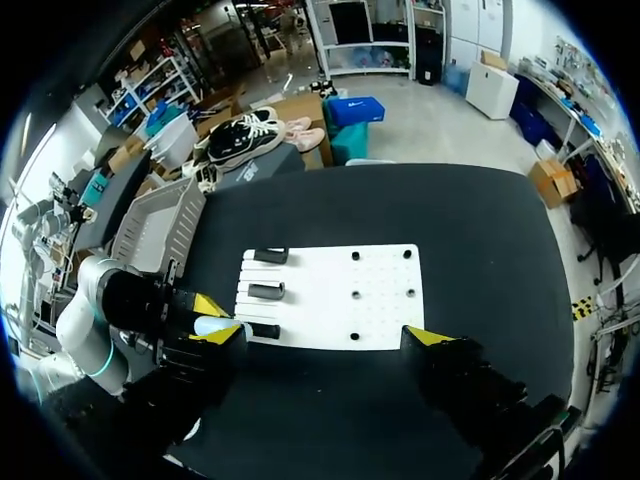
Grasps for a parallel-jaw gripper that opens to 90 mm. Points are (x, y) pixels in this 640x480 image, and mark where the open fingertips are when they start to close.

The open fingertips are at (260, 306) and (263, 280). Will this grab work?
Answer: Yes

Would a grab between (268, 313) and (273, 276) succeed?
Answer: Yes

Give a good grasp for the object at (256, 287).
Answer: [[269, 306], [272, 281]]

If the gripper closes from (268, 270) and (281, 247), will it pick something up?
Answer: Yes

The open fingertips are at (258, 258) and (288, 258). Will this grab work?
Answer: No

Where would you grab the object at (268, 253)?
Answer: [[273, 270], [278, 247]]

